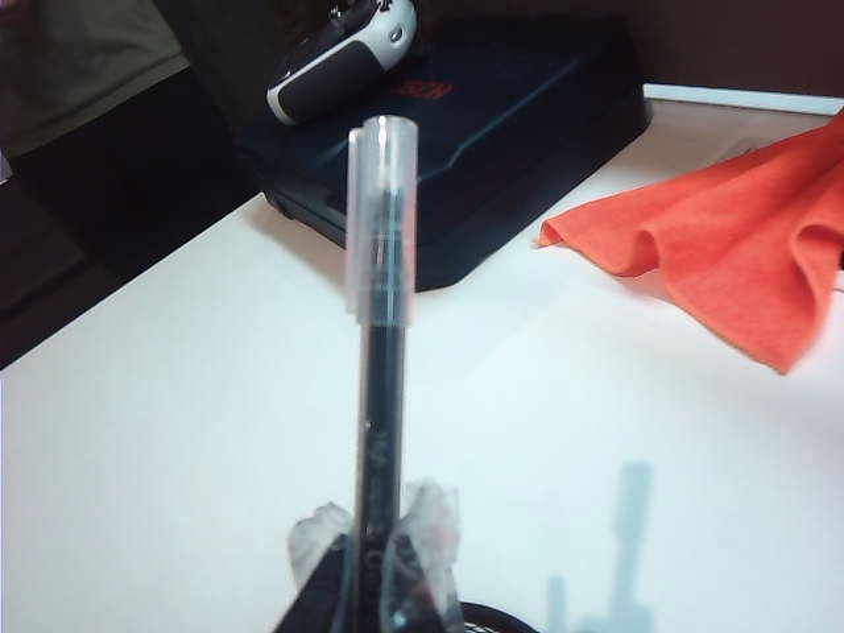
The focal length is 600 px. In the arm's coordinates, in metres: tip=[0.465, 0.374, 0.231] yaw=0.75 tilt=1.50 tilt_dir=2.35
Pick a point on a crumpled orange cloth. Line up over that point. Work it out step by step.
Crumpled orange cloth: pixel (740, 249)
Spot straight below the gripper: below the picture
Offset right in the picture ≈ 0.141 m
Offset up in the picture ≈ 0.260 m
Picture right, in the arm's axes = (cos(yaw), sin(yaw)) = (cos(0.75), sin(0.75)) = (0.732, 0.682)
Picture up, in the arm's axes = (-sin(yaw), cos(yaw)) = (-0.682, 0.732)
Move = offset right · picture right + offset up · picture up = 0.141 · (0.732, 0.682) + 0.260 · (-0.682, 0.732) = (-0.074, 0.286) m
Target = tip + move = (0.465, 0.374) + (-0.074, 0.286) = (0.391, 0.660) m
Distance to move = √((-0.074)² + 0.286²) = 0.295 m
Lined up before moving (within 0.02 m)? 0.295 ≥ 0.02, so no
